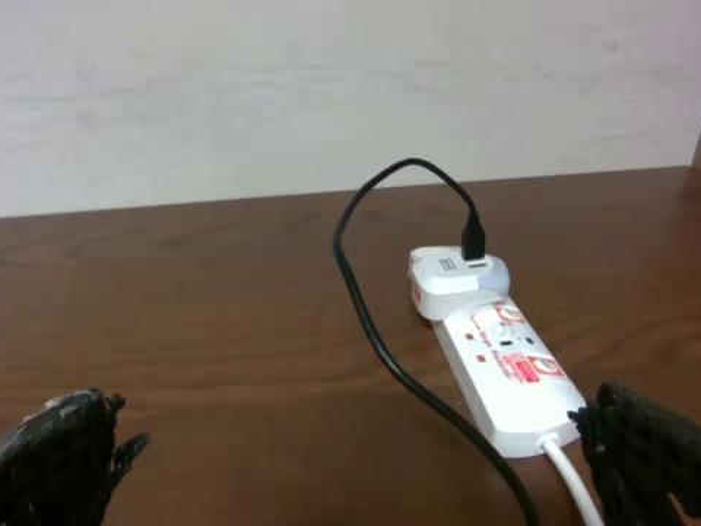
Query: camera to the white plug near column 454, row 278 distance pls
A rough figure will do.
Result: 34 cm.
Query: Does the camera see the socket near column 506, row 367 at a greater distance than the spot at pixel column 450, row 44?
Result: Nope.
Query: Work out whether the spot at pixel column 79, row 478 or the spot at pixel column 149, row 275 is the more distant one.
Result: The spot at pixel column 149, row 275.
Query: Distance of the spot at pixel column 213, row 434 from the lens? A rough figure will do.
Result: 29 cm.
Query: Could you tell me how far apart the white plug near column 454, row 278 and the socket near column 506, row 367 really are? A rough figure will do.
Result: 7 cm.
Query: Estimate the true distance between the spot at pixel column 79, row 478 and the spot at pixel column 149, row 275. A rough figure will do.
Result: 41 cm.
